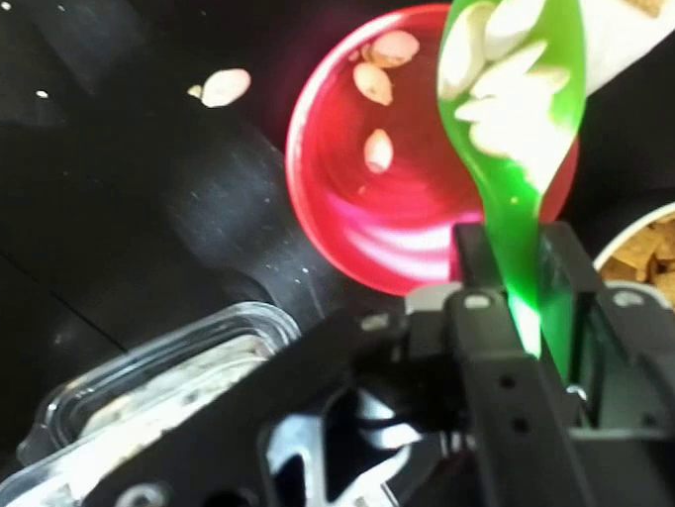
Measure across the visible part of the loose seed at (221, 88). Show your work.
True span ≈ 2.1 cm
Opposite edges: (201, 91), (250, 84)
Span in the image = √((250 - 201)² + (91 - 84)²) = 49 px
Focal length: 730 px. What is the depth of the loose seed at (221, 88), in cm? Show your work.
Depth = focal length · true span / span in the image = 730 · 2.1 / 49 = 31.3 cm
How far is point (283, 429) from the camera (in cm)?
9.5
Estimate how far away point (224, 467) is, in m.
0.088
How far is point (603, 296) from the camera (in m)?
0.129
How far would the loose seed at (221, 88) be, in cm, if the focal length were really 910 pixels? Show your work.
Depth = focal length · true span / span in the image = 910 · 2.1 / 49 = 39.0 cm
